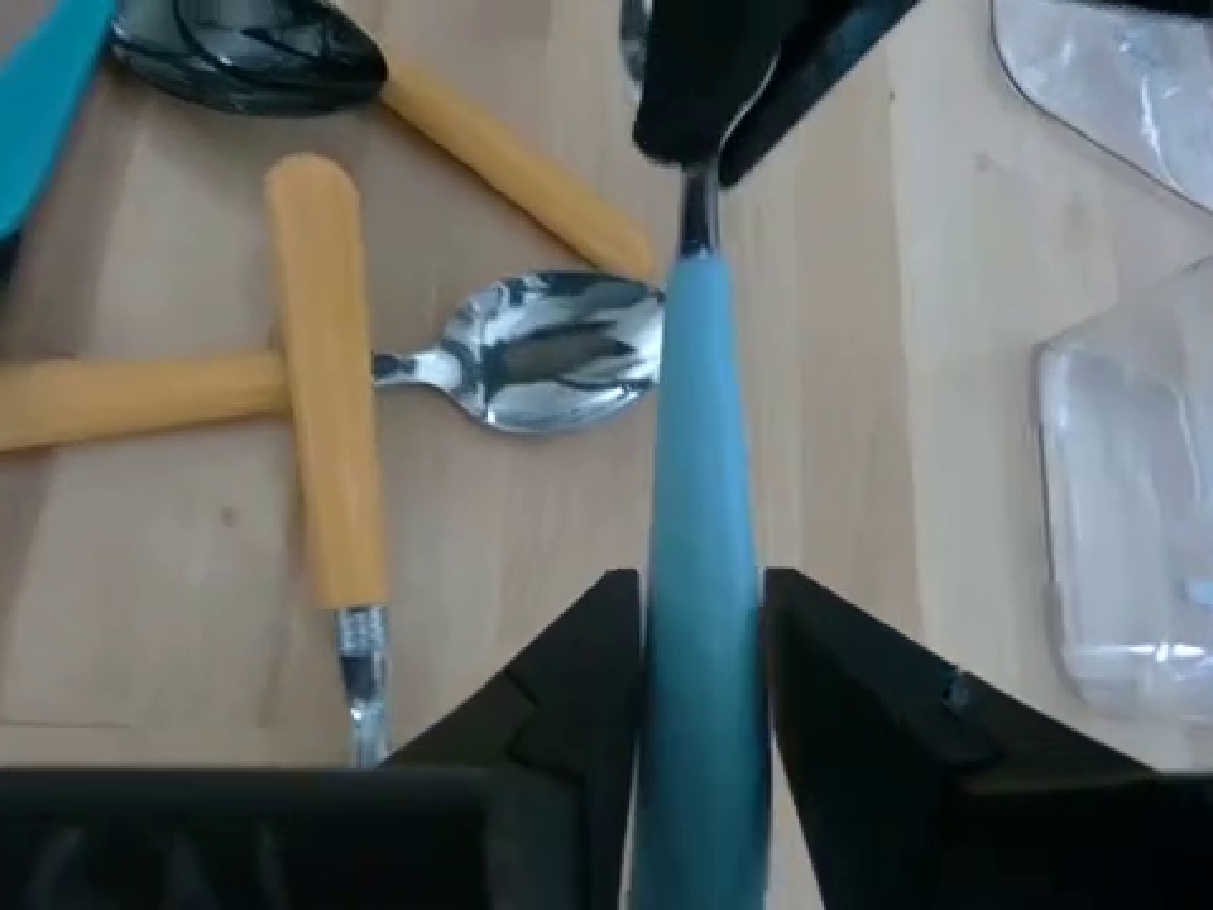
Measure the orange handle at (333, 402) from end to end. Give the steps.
True size ≈ 9.3 cm
Opposite edges: (308, 154), (355, 604)
Size in the image = √((355 - 308)² + (604 - 154)²) = 452 px
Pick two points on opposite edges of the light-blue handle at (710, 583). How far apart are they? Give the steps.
True size ≈ 1.3 cm
Opposite edges: (651, 581), (759, 586)
Size in the image = √((759 - 651)² + (586 - 581)²) = 108 px
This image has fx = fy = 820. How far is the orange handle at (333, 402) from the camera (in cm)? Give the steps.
Distance = focal length × true size / size in the image = 820 × 9.3 / 452 = 16.9 cm
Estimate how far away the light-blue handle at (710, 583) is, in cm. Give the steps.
Distance = focal length × true size / size in the image = 820 × 1.3 / 108 = 9.9 cm
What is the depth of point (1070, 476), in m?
0.315
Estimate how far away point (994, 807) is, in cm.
5.3
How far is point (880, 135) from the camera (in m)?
0.301
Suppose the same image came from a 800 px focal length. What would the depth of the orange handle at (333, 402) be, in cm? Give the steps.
Distance = focal length × true size / size in the image = 800 × 9.3 / 452 = 16.5 cm
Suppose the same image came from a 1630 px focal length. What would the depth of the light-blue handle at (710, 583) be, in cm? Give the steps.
Distance = focal length × true size / size in the image = 1630 × 1.3 / 108 = 19.6 cm
